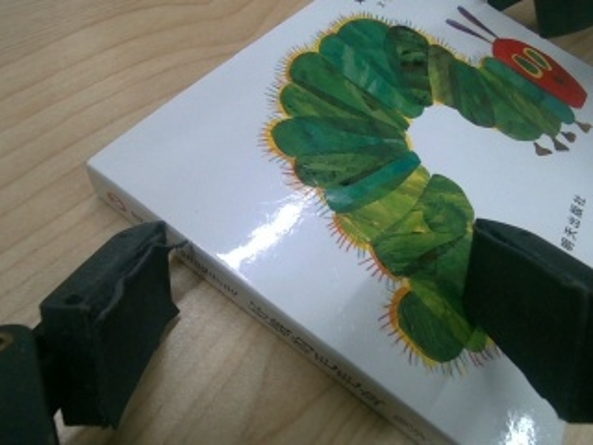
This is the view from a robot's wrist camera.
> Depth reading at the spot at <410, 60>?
0.154 metres
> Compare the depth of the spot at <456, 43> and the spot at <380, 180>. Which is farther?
the spot at <456, 43>
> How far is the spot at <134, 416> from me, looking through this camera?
0.089 metres
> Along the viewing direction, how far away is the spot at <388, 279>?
0.094 metres
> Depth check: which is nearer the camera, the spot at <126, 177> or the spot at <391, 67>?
the spot at <126, 177>
